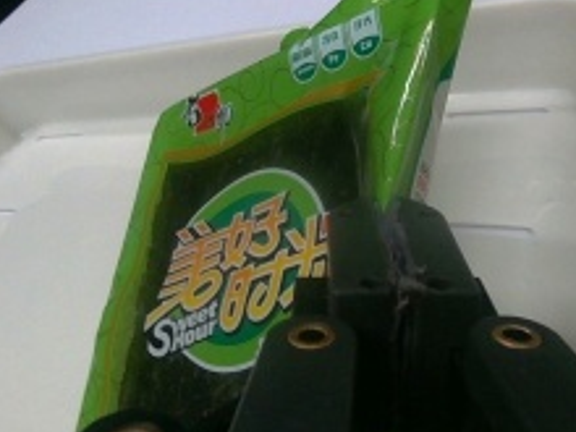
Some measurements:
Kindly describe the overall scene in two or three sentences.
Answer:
A packet bearing Chinese characters and the English words "Sweet Hour" stands tilted in a pale, shallow container with raised edges. A dark gripper with brass-coloured ringed joints extends from the bottom of the view and appears to be holding the right side of the packet.
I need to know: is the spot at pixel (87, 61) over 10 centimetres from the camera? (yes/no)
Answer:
Yes
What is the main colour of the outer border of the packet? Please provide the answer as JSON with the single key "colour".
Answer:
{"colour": "green"}
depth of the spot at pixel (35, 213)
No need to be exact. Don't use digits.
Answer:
Twenty-eight centimetres
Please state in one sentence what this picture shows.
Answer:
The picture shows a dark robotic gripper at a packaged product labelled "Sweet Hour", with a white tray-like surface behind it.
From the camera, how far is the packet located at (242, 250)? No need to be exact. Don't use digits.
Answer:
Thirteen centimetres
